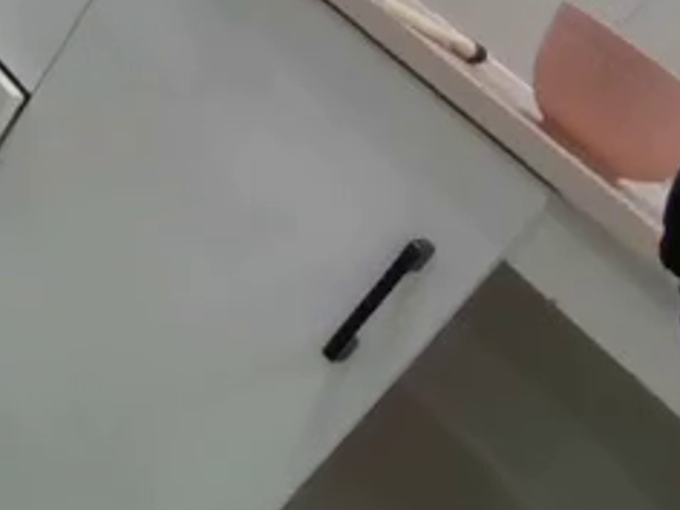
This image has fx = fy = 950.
Prompt: Is it the spot at pixel [442, 131] or the spot at pixel [93, 142] that's closer to the camera?
Response: The spot at pixel [442, 131].

Prompt: Is it the spot at pixel [430, 208] or the spot at pixel [595, 497] that's closer to the camera?
Response: The spot at pixel [430, 208].

Prompt: what is distance between the spot at pixel [595, 497] and the spot at pixel [154, 430]
No need to be exact.
Response: About 45 centimetres.

